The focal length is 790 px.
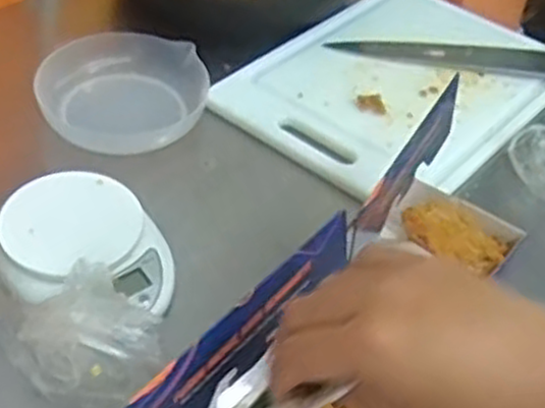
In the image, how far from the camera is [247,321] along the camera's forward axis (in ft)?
1.32

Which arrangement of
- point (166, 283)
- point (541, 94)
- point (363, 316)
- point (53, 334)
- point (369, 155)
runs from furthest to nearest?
point (541, 94) → point (369, 155) → point (166, 283) → point (53, 334) → point (363, 316)

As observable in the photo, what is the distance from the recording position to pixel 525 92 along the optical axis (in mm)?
800

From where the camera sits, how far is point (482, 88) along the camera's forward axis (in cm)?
80.1

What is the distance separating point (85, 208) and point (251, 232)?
0.14 meters

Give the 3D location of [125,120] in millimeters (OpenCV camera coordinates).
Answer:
(-136, -78, 729)

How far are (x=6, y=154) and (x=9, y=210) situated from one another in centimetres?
14.1

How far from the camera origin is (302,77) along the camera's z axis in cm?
78.9

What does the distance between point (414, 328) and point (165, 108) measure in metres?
0.48

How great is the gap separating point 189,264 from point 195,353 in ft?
0.84

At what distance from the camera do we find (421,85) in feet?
2.64

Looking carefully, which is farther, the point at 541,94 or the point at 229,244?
the point at 541,94

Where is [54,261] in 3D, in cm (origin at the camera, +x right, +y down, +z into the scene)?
(-15.9, 4.2, 57.4)

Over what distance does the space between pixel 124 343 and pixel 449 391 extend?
0.25m

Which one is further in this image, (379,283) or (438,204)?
(438,204)

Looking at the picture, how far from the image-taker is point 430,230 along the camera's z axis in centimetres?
58.7

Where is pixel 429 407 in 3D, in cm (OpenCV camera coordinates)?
(6.0, 7.8, 30.8)

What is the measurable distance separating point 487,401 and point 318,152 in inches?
17.09

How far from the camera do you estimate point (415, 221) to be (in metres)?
0.60

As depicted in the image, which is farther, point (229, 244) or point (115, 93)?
point (115, 93)

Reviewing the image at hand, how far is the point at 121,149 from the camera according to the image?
712 mm

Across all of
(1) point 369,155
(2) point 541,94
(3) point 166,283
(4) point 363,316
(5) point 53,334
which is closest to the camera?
(4) point 363,316

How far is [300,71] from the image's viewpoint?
31.38 inches
